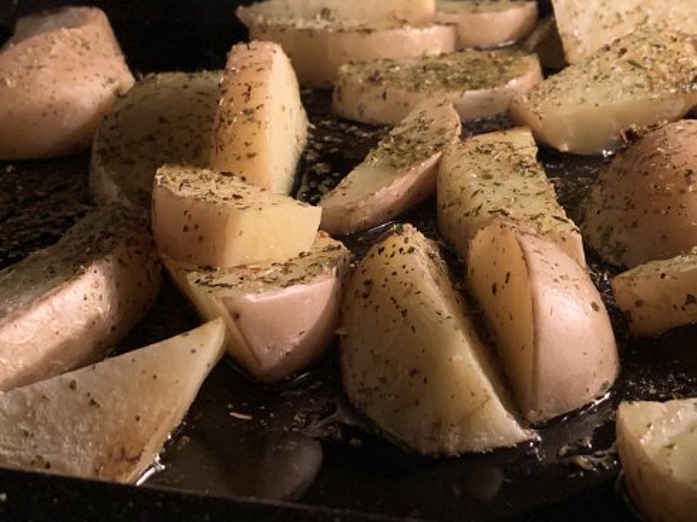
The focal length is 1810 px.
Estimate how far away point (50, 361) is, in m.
0.444
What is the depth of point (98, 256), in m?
0.468
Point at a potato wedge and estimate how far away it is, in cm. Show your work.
Position in the image: (418, 353)
Edge pixels: (370, 251), (467, 450)
Apparent size = √((467 - 370)² + (450 - 251)²) = 221 px
Real size ≈ 5.2 cm
Depth = focal length · real size / apparent size = 1810 · 5.2 / 221 = 42.6 cm
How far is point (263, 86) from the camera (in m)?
0.526
